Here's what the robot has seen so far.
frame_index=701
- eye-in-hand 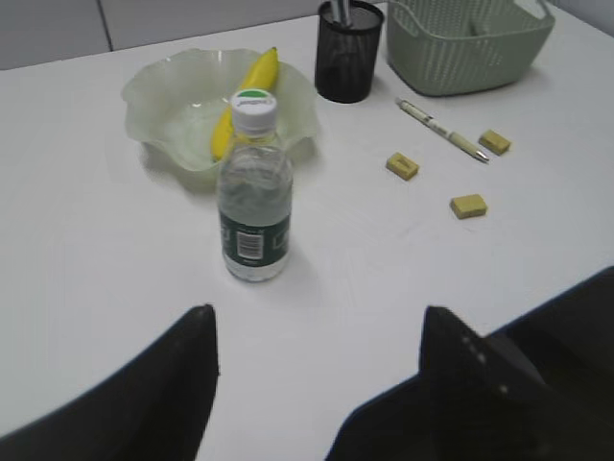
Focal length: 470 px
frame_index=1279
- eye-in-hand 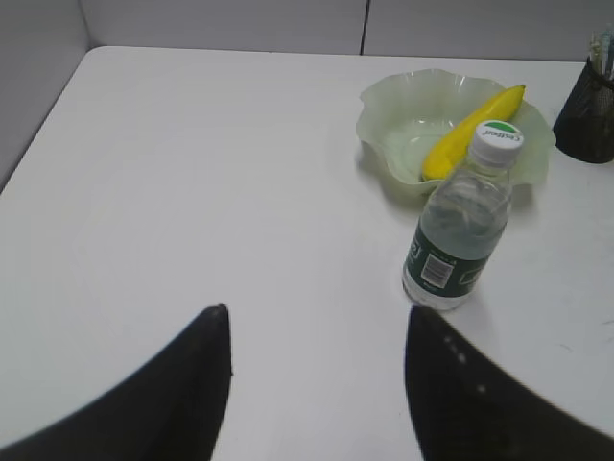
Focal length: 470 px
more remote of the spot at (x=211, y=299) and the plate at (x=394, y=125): the plate at (x=394, y=125)
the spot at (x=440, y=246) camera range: 35.3cm
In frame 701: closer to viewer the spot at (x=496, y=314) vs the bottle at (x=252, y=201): the bottle at (x=252, y=201)
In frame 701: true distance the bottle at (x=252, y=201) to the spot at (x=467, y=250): 23.3cm
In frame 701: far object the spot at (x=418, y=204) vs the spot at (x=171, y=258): the spot at (x=418, y=204)
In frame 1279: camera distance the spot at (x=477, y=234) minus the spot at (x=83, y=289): -7.4cm
